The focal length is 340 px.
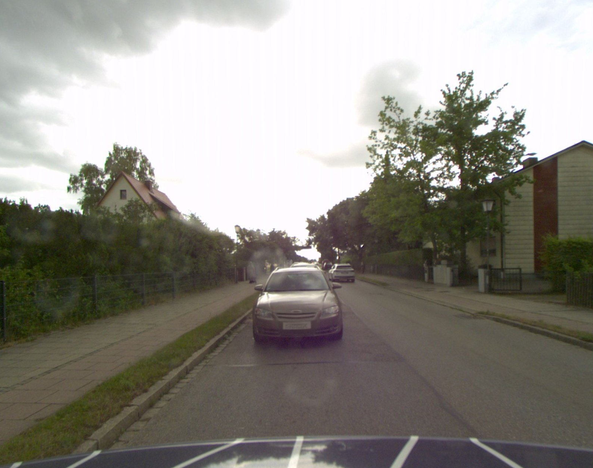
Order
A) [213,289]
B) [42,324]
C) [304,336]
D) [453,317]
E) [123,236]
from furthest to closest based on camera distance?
[213,289]
[123,236]
[453,317]
[42,324]
[304,336]

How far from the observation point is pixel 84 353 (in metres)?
5.75

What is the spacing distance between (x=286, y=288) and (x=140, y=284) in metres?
4.98

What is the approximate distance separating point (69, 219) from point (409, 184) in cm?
1704

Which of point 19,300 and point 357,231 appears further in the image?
point 357,231

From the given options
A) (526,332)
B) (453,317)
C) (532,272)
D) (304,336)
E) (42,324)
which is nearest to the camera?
(304,336)

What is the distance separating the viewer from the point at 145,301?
37.9ft

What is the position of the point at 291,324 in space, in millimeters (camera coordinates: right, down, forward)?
(-80, 1569, 5652)

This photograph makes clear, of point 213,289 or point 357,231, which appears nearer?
point 213,289

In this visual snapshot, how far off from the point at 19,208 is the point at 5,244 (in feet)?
4.68

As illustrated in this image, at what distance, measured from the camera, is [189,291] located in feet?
48.8

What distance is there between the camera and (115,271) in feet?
32.3

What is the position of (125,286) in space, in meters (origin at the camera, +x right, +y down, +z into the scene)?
(-5.07, 1.58, 9.98)

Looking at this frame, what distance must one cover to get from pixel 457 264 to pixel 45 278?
22761 mm

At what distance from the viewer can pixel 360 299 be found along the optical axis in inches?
571

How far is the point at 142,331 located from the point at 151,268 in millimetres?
4669

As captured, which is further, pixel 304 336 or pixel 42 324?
pixel 42 324

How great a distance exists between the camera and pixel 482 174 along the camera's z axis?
20550mm

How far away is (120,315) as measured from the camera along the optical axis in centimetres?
922

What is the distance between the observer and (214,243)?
18.4 metres

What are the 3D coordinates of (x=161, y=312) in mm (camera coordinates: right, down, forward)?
(-4224, 2481, 10444)

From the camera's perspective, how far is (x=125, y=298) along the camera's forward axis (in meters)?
9.73

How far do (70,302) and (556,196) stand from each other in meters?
25.7
